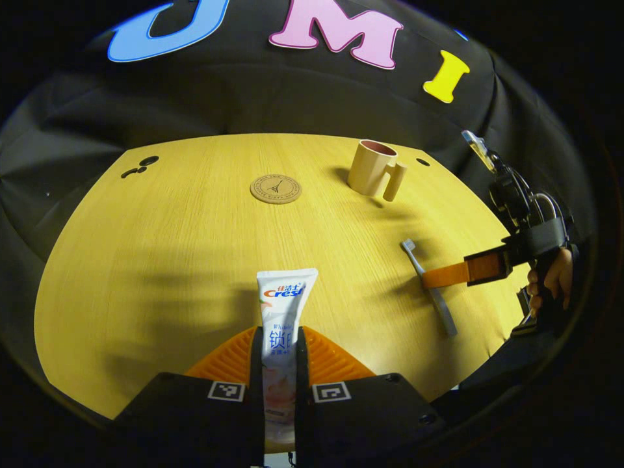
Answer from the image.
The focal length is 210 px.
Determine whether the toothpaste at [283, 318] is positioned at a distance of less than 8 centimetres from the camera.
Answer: No
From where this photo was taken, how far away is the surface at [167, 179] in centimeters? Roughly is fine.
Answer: 33 centimetres
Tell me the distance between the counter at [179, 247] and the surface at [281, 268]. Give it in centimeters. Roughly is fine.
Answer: 14 centimetres
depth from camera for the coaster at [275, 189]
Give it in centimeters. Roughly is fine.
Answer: 35 centimetres
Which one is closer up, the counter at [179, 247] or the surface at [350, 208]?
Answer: The counter at [179, 247]
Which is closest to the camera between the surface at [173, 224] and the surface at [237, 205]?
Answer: The surface at [173, 224]
